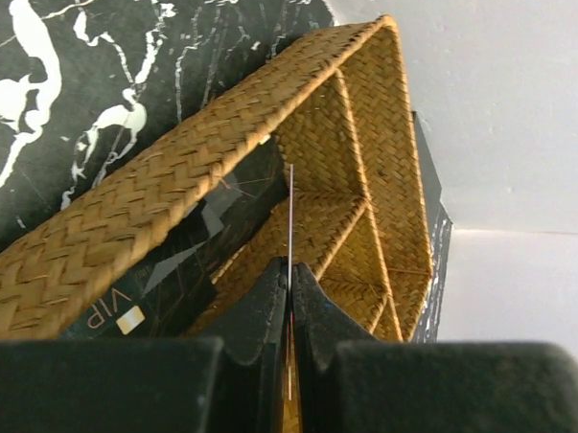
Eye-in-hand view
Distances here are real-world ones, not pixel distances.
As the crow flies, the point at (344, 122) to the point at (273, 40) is 87 mm.
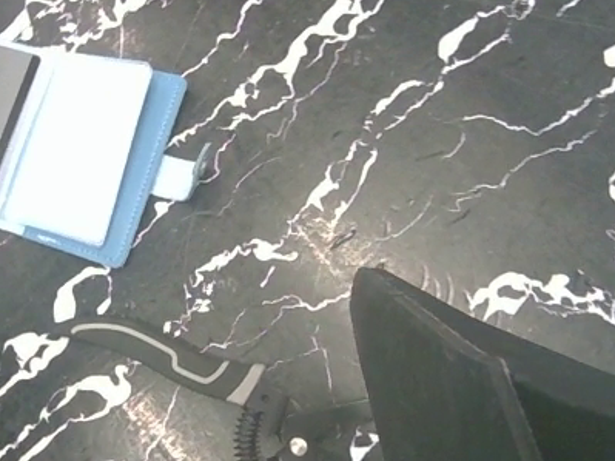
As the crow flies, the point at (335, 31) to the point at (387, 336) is 249 mm.
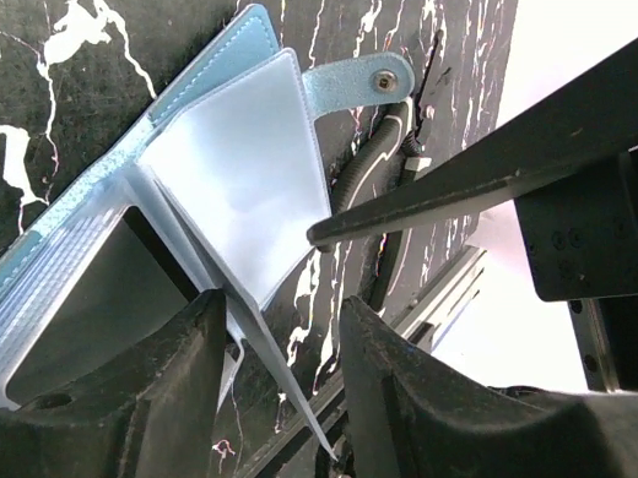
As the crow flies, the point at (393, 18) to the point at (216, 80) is 151 mm.
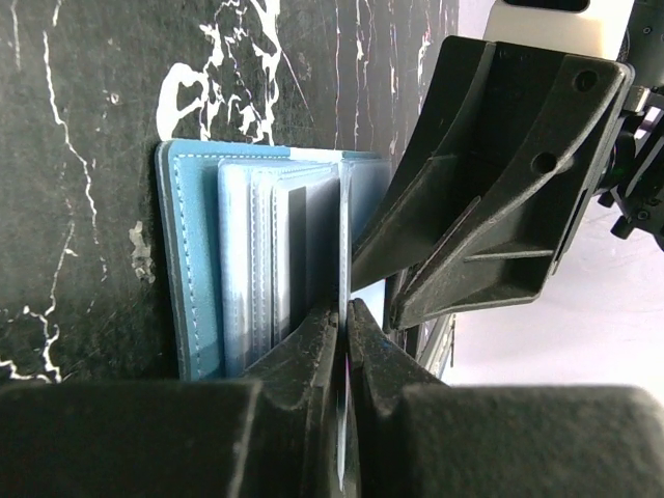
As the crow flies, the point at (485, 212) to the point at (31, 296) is 142 mm.
